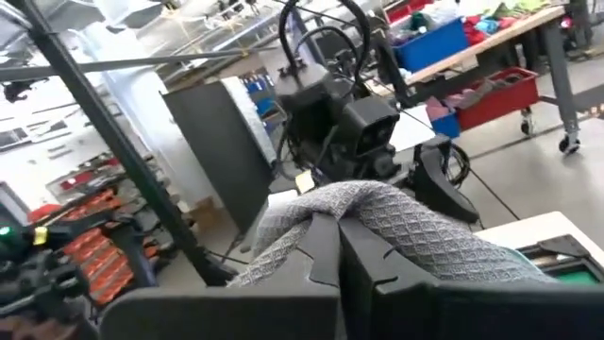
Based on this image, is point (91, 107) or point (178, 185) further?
point (178, 185)

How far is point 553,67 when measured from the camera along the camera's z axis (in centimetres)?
210.7

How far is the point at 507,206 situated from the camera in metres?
1.99

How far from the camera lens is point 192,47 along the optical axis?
4681 millimetres

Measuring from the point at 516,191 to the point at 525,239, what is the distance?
5.656ft

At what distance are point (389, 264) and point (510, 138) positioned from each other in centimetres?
322.0

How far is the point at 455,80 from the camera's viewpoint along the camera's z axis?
2.54 meters

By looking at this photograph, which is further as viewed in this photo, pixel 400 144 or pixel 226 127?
pixel 226 127

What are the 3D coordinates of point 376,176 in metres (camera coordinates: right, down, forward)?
(0.070, 0.005, 0.306)

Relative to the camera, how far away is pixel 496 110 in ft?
7.55

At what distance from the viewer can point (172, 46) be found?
4.57 metres

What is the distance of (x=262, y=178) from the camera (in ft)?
13.15

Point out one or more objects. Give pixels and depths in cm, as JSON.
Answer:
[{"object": "dark grey towel", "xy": [364, 201], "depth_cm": 10.1}]

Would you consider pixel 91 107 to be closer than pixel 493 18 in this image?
Yes

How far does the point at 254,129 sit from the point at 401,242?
4.13 metres

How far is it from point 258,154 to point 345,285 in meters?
4.08

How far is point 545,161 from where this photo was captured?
2.23 meters

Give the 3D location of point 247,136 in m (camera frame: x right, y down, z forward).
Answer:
(-0.757, -0.449, 3.981)
